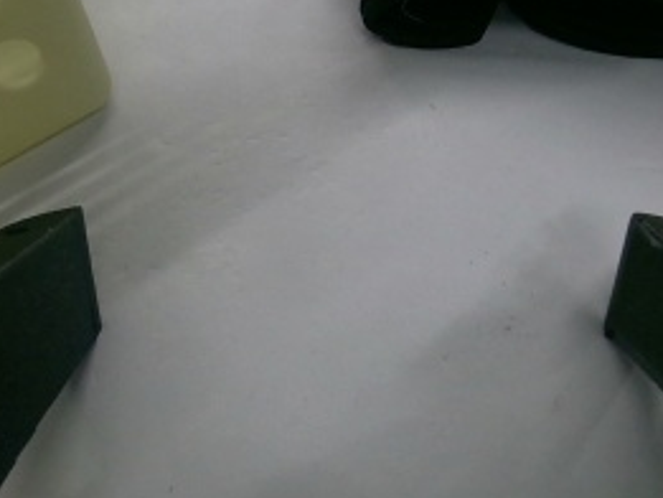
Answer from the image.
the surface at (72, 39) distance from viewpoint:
9.5 centimetres.
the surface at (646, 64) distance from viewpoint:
12.6 centimetres.
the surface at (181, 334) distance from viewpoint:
9.5 centimetres.
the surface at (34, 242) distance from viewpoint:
7.3 centimetres.
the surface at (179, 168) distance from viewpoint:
10.8 centimetres.
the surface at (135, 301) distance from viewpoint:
9.7 centimetres.
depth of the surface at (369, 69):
12.1 centimetres.
